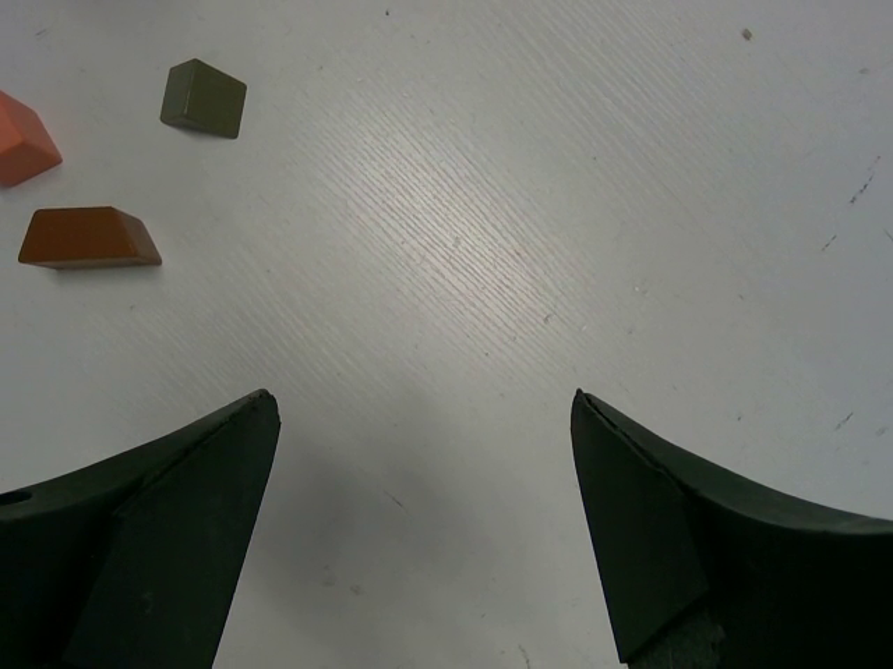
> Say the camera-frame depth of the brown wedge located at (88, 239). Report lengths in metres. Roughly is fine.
0.25 metres.
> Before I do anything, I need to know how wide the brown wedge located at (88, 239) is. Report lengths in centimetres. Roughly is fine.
3 centimetres.
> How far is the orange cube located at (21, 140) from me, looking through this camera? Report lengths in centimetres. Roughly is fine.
25 centimetres.
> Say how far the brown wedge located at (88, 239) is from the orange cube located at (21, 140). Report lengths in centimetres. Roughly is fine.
5 centimetres.
